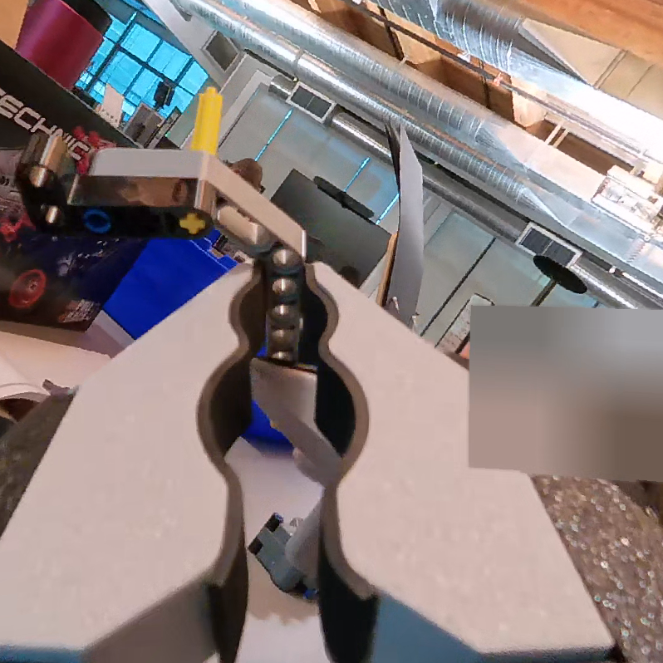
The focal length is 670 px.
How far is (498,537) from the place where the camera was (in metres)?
0.077

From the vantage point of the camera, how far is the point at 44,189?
108mm

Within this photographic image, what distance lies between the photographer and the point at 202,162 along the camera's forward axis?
0.117 m

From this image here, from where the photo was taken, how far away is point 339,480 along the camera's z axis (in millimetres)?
86

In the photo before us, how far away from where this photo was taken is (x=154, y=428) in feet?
0.290

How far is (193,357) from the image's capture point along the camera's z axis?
10.2 centimetres

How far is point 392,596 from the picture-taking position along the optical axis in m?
0.069
